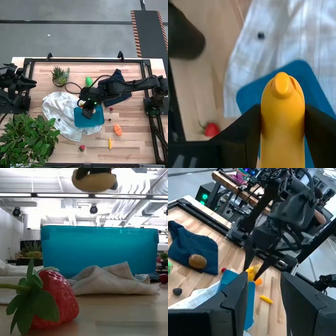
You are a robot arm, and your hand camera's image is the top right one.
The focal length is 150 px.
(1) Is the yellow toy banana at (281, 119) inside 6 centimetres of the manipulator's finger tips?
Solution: Yes.
